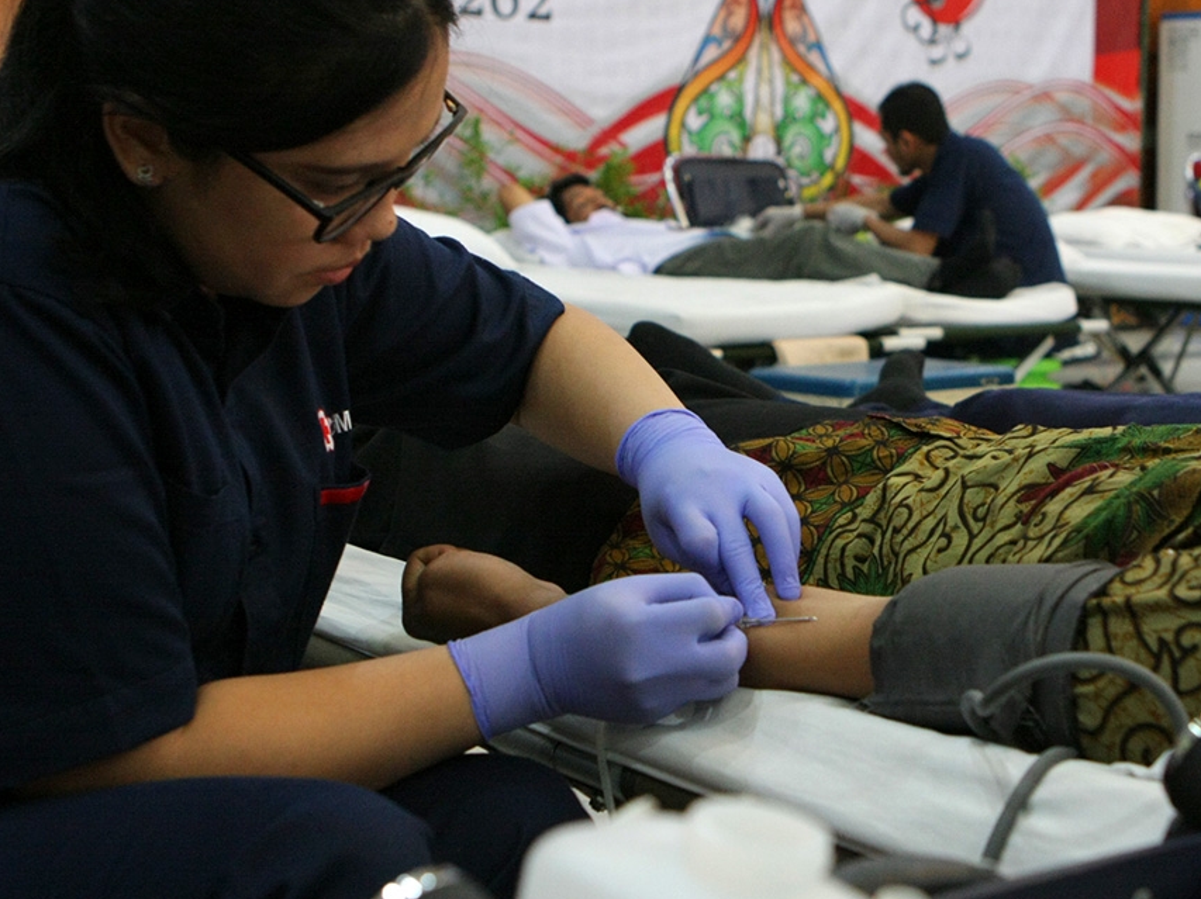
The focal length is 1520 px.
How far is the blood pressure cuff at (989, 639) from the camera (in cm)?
111.6
